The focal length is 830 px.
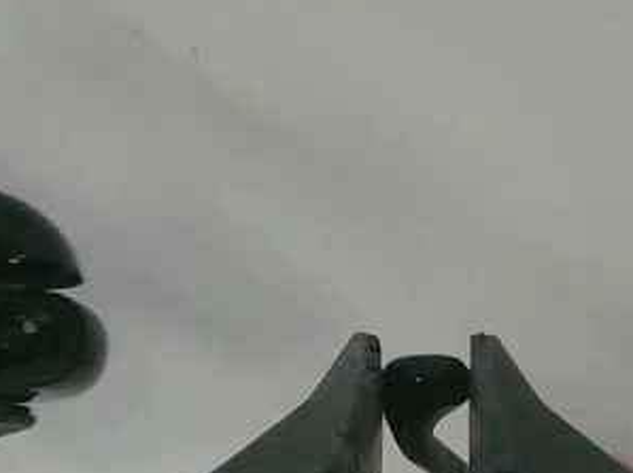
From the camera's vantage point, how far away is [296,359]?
38.0cm

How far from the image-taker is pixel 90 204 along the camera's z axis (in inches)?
16.92

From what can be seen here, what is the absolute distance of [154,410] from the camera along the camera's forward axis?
396 millimetres

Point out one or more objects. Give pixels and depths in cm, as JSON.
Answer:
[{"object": "black earbud", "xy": [428, 384], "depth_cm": 14.3}]

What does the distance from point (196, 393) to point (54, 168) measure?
14.0 cm

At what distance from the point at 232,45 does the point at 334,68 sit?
0.182 feet

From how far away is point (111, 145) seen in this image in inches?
17.06

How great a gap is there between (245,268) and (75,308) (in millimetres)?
221

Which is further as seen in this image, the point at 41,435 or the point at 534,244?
the point at 41,435

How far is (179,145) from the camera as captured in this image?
422mm

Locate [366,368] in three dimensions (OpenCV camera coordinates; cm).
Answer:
(0.8, 2.0, 12.6)

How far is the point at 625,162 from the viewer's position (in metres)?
0.35

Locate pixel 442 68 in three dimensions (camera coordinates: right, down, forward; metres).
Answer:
(0.060, -0.080, 0.390)

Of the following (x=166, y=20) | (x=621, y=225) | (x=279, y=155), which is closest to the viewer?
(x=621, y=225)

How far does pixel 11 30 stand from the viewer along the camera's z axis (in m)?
0.47

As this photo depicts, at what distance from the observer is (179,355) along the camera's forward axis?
0.40 metres

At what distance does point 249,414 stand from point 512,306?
0.13 metres

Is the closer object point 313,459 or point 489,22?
point 313,459
